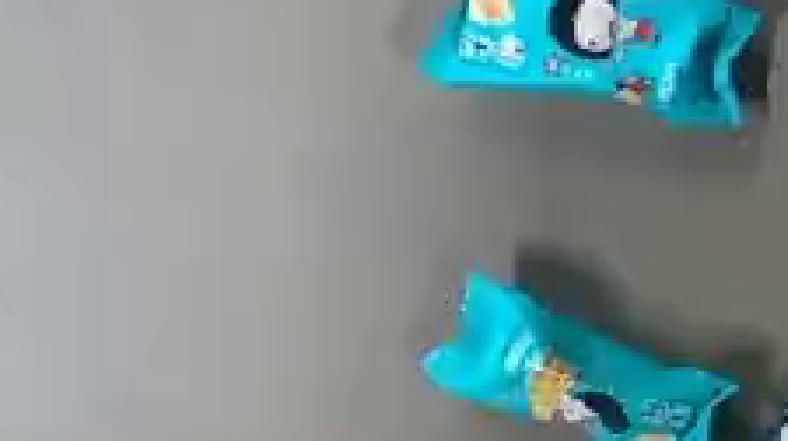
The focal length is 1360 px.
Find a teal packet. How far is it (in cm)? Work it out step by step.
Location: (527, 362)
Opposite edges: (459, 326), (707, 440)
Size in pixels = √((707 - 459)² + (440 - 326)²) = 273 px
Real size ≈ 11.4 cm
Distance from the camera = focal length × real size / size in pixels = 1360 × 11.4 / 273 = 56.8 cm
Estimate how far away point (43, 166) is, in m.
0.583
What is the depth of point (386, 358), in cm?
59.8
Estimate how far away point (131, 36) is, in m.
0.571
